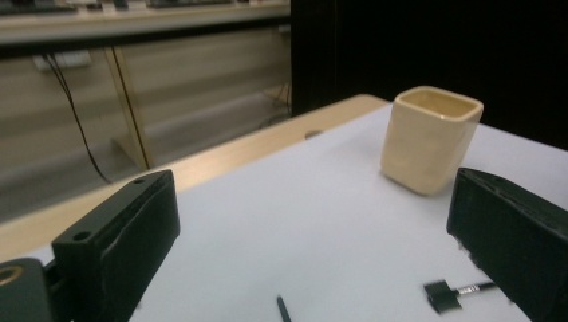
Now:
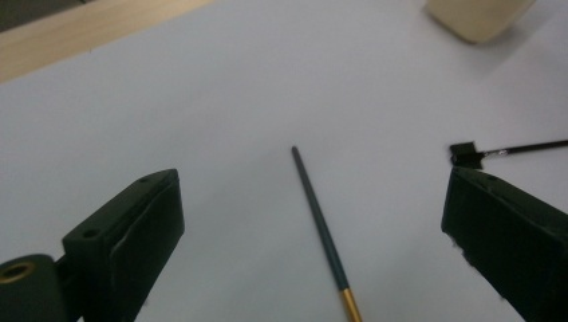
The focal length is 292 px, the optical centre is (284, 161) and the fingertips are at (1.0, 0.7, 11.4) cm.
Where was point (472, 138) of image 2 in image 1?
[442, 278]
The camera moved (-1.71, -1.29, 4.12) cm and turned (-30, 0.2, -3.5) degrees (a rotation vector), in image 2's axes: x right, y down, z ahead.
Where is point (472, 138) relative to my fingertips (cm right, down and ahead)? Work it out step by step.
Match in image 1: (442, 278)
Lens distortion: small
With the camera's turn undone = (442, 278) rotated by (30, -0.2, 3.5) degrees = (427, 128)
Disparity in x = 427 - 472 = -45 px
Pixels from centre = 427 - 284 = 143 px
Depth = (focal length * move right - pixels from centre * move ahead) / disparity = (292 * (-1.71) - 143 * 4.12) / (-45) = (-499.32 - 589.16) / (-45) = -1088.48 / (-45) = 24.2 cm
Right of the camera = (x - centre x) * depth / focal length = (472 - 284) * 24.2 / 292 = 15.6 cm
Down from the camera = (y - centre y) * depth / focal length = (138 - 161) * 24.2 / 292 = -1.9 cm
Offset = (right, down, depth) - fingertips = (15.6, -1.9, 24.2) - (1.0, 0.7, 11.4) = (14.6, -2.6, 12.8) cm
Is that point where the fingertips would close? no
